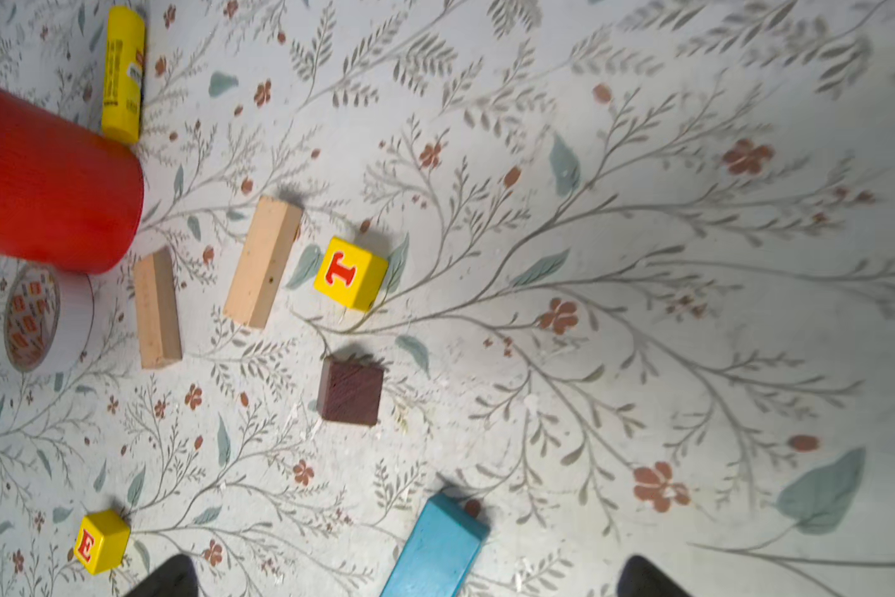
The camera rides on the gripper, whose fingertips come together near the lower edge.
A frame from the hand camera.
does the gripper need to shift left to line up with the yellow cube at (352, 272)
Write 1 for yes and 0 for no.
1
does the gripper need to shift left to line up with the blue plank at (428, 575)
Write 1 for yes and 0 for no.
0
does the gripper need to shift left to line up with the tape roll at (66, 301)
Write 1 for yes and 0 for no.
1
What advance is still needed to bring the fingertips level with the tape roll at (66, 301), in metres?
roughly 0.259 metres
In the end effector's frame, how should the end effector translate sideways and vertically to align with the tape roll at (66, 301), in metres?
0.271 metres to the left, 0.043 metres down
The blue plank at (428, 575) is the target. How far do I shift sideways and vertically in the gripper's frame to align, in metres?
0.011 metres to the right, 0.091 metres down
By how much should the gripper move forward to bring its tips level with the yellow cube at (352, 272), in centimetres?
roughly 15.1 centimetres
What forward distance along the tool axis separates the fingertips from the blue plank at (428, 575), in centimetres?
roughly 6.6 centimetres
